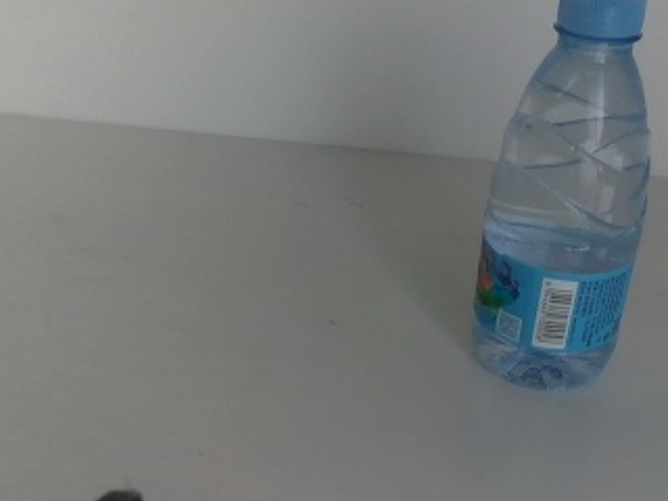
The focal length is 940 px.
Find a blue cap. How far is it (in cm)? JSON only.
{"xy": [600, 11], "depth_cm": 34.4}
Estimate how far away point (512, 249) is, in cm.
38.9
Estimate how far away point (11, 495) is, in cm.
33.7
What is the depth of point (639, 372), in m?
0.439
